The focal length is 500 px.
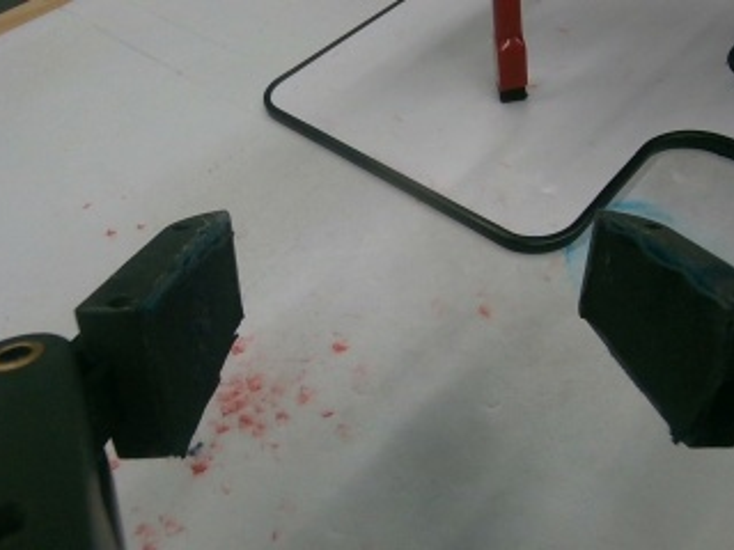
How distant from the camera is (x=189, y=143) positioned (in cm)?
22.8

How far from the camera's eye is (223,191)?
20.4cm

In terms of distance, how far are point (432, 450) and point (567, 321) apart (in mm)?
55

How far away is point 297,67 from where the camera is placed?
0.807 ft

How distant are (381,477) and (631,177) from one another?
0.440ft

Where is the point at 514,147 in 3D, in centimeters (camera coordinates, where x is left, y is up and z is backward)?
(-5.7, 4.9, -18.8)

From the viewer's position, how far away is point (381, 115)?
0.698ft

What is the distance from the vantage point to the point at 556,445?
0.126 m

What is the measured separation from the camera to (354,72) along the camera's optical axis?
23.6cm

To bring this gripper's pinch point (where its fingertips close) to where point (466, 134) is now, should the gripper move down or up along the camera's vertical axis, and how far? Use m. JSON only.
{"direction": "up", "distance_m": 0.052}

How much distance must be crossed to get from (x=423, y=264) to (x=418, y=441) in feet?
0.194

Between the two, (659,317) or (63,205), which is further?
(63,205)

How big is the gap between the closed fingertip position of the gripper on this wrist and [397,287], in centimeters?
5.6

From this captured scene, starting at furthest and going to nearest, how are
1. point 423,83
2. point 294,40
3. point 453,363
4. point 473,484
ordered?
point 294,40 → point 423,83 → point 453,363 → point 473,484

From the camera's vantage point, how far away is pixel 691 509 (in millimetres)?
113

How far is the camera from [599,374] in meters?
0.135

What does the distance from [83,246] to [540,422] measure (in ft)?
0.582

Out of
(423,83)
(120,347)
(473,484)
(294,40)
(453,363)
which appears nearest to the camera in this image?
(120,347)

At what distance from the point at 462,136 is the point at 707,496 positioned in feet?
0.467

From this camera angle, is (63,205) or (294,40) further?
(294,40)

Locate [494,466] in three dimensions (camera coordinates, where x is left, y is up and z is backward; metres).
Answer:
(-0.033, -0.049, -0.126)

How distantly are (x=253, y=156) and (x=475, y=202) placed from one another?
99 millimetres

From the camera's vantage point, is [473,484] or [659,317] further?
[473,484]

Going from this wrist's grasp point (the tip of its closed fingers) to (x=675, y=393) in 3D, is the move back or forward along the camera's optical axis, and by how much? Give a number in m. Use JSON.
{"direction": "back", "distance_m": 0.027}

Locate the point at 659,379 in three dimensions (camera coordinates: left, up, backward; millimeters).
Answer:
(-51, -18, -85)

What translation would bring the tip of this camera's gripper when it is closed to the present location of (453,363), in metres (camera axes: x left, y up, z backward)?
(-0.016, -0.030, -0.036)

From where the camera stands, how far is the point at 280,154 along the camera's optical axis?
0.212 metres
